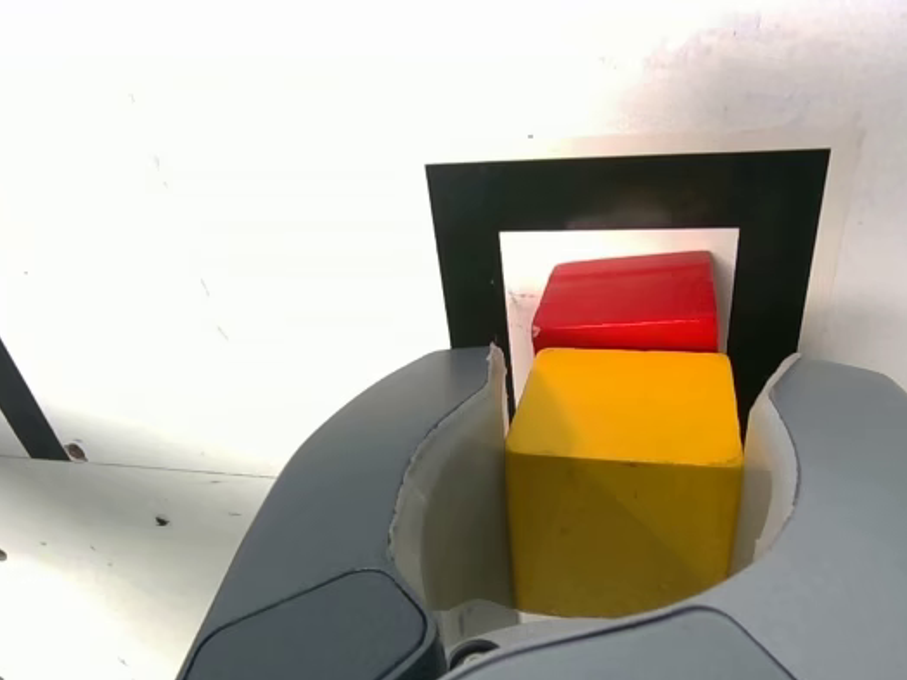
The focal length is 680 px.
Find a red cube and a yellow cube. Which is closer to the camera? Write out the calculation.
Red cube: at (630, 305), depth ≈ 15.2 cm
Yellow cube: at (622, 476), depth ≈ 11.2 cm
Compare the depths: 11.2 < 15.2
Closer to the camera: yellow cube
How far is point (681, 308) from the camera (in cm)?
14.6
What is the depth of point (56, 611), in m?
0.343
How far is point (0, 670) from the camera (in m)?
0.395
